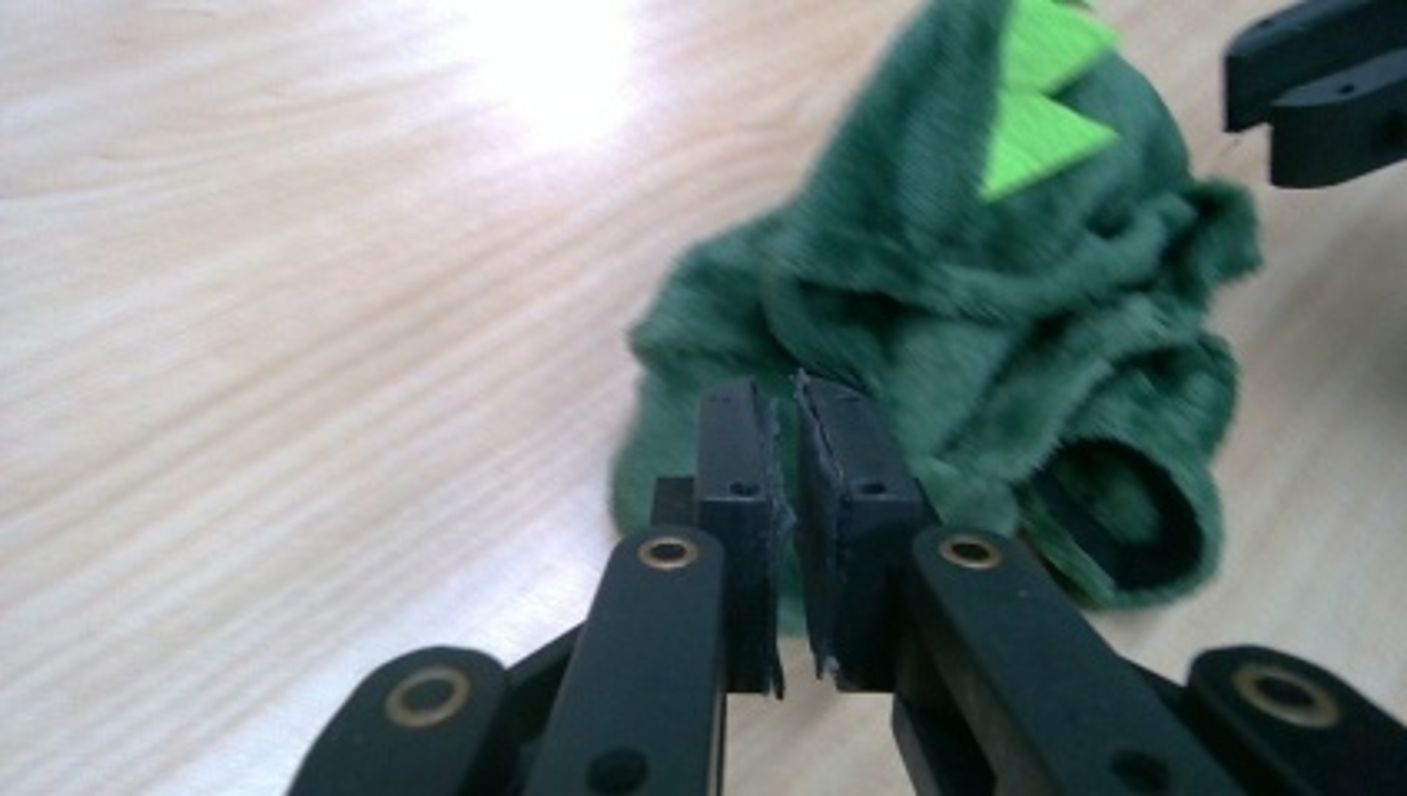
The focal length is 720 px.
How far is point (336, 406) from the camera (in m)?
0.189
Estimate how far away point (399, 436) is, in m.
0.187
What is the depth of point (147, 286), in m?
0.200
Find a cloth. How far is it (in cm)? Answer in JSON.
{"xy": [1000, 316], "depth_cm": 15.3}
